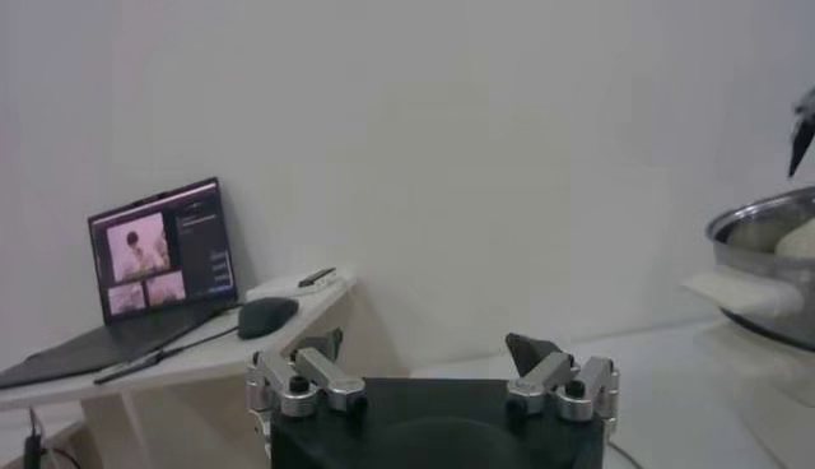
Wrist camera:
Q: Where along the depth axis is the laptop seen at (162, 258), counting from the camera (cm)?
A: 88.8
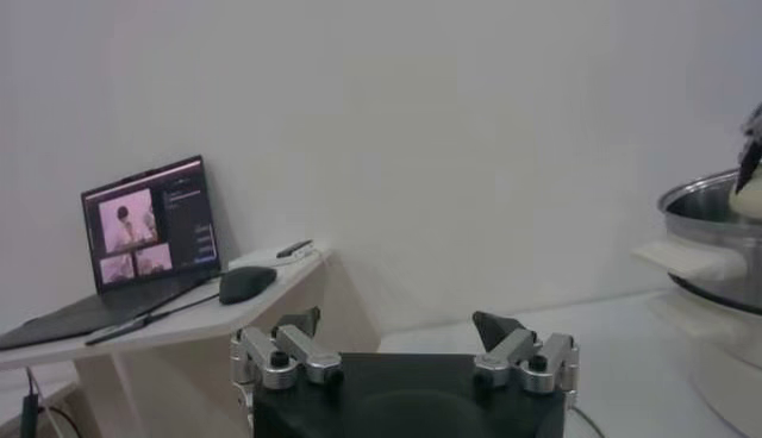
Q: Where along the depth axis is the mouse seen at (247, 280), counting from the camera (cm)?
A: 57.8
